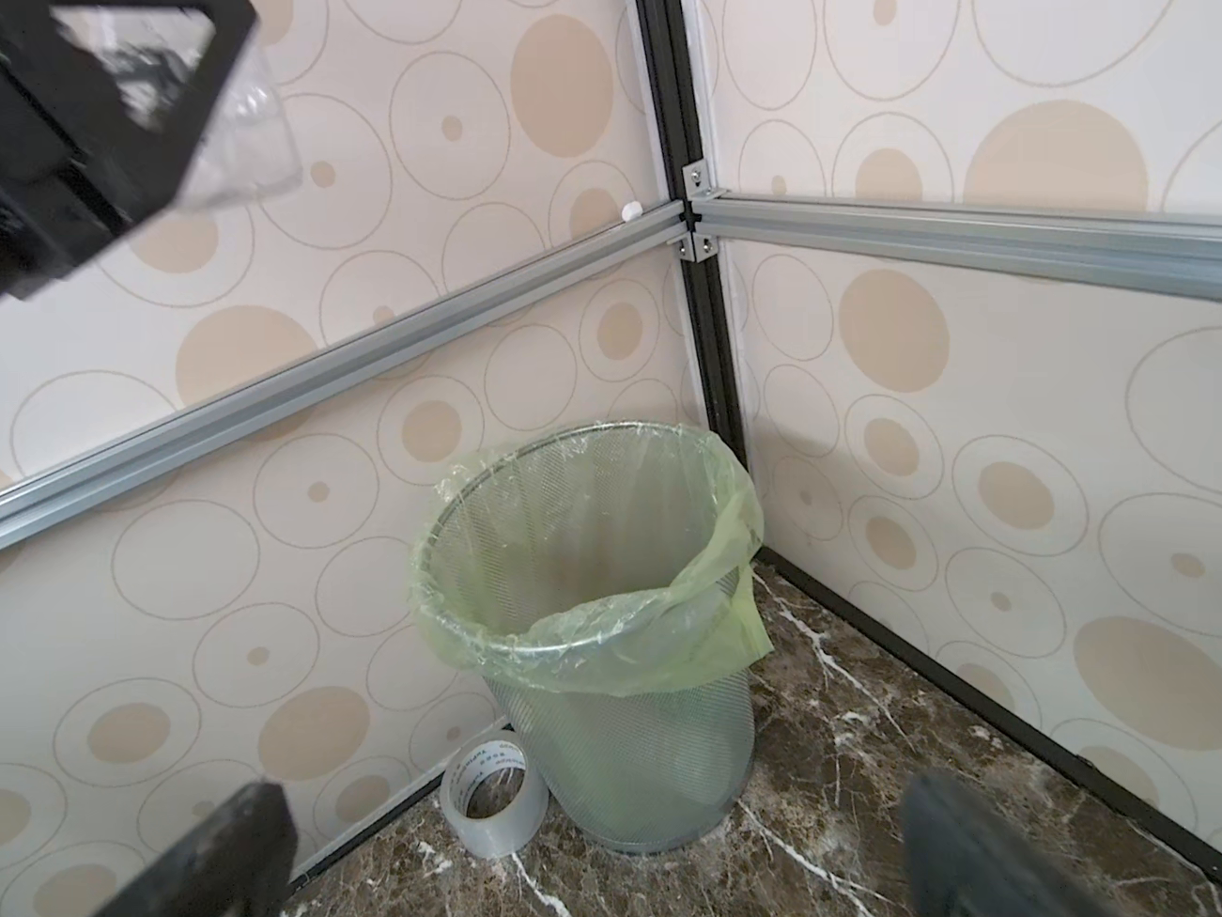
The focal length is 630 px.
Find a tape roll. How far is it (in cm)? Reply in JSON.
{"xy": [494, 836], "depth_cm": 58.1}
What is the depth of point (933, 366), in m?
0.519
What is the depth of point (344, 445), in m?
0.565
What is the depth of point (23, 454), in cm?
45.0
